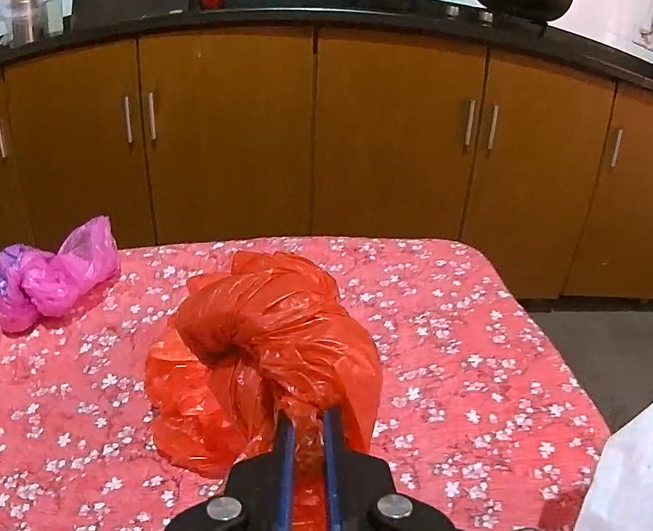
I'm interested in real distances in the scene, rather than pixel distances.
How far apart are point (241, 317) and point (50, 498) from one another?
0.18m

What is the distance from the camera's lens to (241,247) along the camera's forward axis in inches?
17.09

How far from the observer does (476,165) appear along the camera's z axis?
0.99m

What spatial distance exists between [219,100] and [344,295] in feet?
2.25

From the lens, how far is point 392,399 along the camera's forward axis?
0.28m

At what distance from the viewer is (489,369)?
301 mm

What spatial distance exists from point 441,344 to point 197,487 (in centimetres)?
20.5

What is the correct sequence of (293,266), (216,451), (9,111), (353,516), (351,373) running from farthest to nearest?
(9,111), (216,451), (293,266), (351,373), (353,516)

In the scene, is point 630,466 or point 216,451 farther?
point 216,451

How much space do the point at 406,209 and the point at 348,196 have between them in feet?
0.48

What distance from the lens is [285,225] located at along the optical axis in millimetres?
1048

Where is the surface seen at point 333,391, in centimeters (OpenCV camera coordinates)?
(0.2, 3.4, 11.4)

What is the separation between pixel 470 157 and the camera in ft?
3.21

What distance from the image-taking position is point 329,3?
49.03 inches

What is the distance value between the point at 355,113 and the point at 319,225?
11.23 inches

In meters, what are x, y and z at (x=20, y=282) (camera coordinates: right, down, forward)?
(-0.251, 0.007, 0.296)

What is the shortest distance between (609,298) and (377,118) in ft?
3.45

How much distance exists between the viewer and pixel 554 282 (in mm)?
1176

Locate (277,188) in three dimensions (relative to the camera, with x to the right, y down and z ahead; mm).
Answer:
(-113, -178, 999)

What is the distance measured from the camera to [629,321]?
121.9cm

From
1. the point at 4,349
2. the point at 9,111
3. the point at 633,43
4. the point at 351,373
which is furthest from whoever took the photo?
the point at 633,43

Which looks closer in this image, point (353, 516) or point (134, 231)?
point (353, 516)

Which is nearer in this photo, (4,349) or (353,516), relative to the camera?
(353,516)
